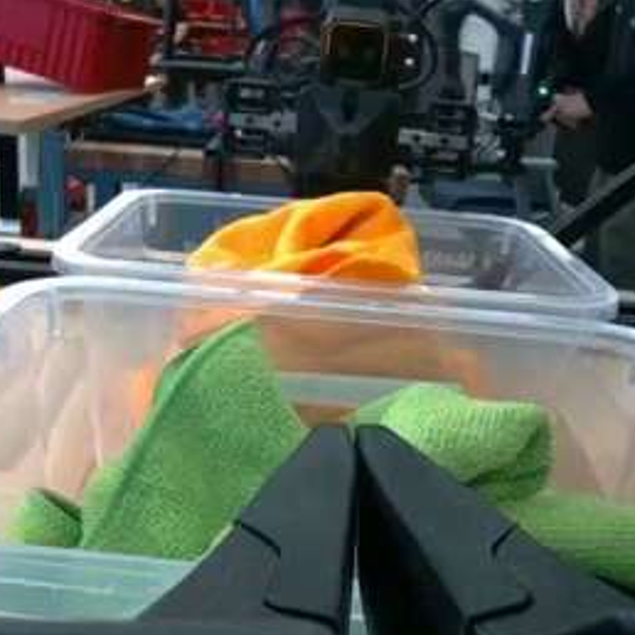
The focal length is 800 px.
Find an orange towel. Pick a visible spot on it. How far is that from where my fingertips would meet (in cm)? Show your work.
Where the fingertips would meet: at (360, 466), depth ≈ 11.0 cm
Orange towel: at (262, 242), depth ≈ 39.5 cm
Ahead = object depth - fingertip depth = 39.5 - 11.0 = 28.5 cm
Right of the fingertips ≈ -2.2 cm
Down from the fingertips ≈ -6.1 cm
Total distance = √(ahead² + right² + down²) = √(28.5² + (-2.2)² + (-6.1)²) = 29.2 cm
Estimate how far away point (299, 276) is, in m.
0.33
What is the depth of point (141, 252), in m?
0.48
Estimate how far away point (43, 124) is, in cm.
145.7
